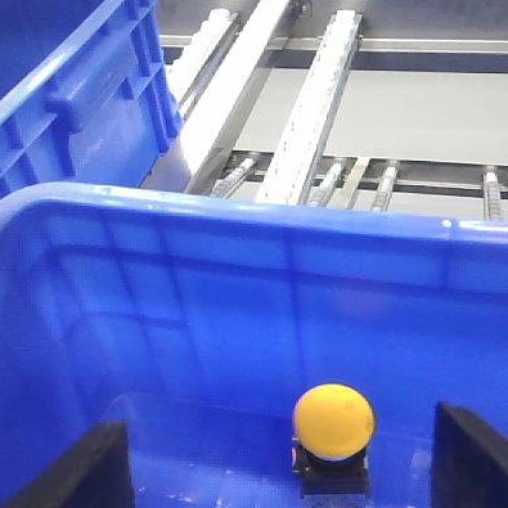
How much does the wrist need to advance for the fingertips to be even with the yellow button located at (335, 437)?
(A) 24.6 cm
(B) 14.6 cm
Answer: (B) 14.6 cm
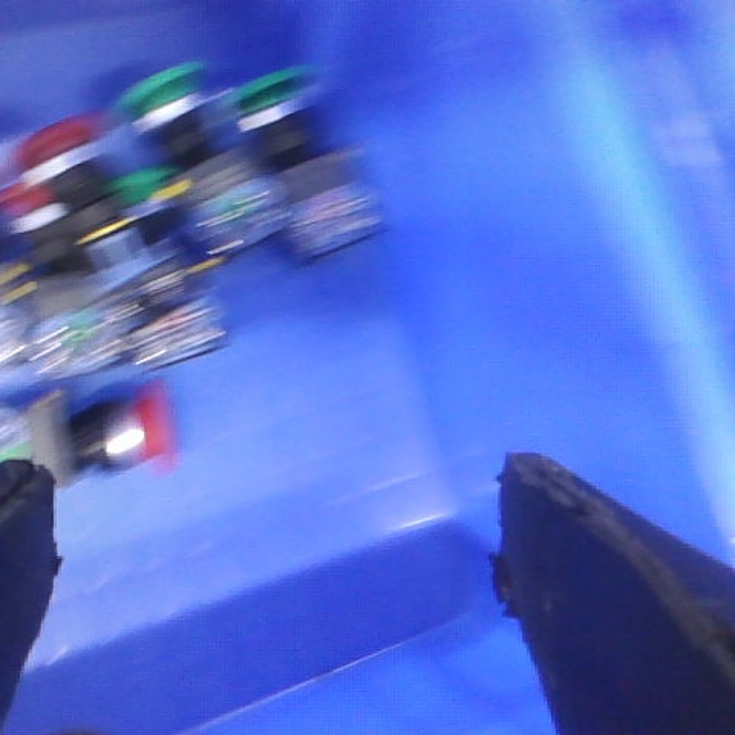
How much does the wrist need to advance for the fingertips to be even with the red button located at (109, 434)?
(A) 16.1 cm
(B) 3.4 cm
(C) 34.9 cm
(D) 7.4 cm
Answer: (A) 16.1 cm
